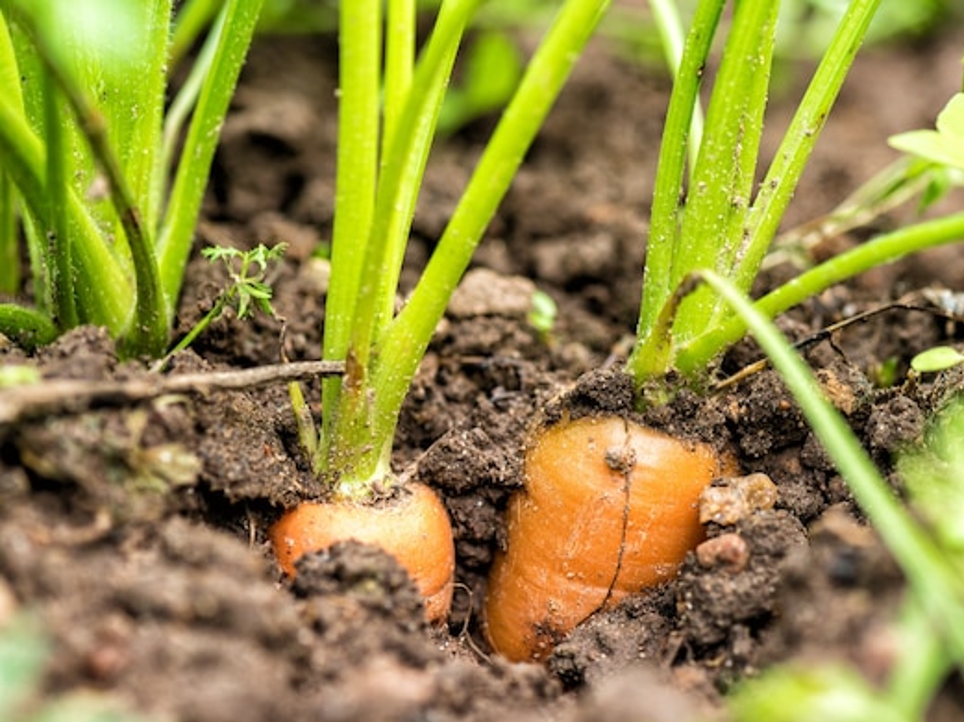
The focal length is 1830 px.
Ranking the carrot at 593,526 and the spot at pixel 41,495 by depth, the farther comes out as the carrot at 593,526.
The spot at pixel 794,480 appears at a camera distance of 34.7 cm.
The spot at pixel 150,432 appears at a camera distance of 30.4 cm.
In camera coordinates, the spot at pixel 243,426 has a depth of 33.0 cm.
